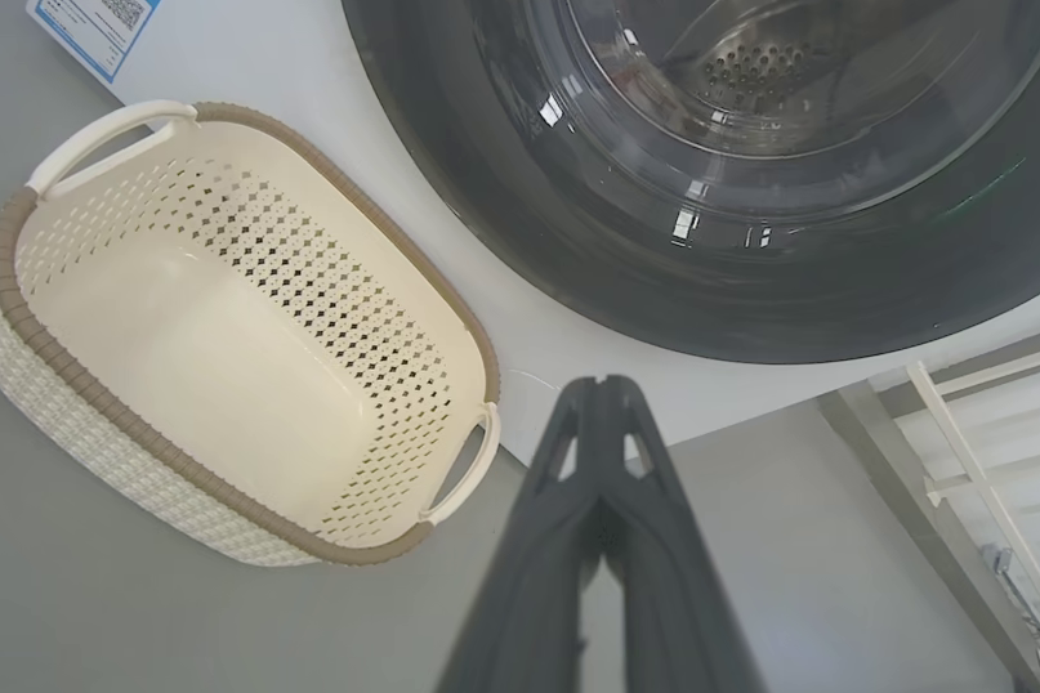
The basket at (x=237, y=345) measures 285 mm across.
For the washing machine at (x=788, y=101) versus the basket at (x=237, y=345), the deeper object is the basket.
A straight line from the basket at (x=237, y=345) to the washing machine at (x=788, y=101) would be 438 mm long.
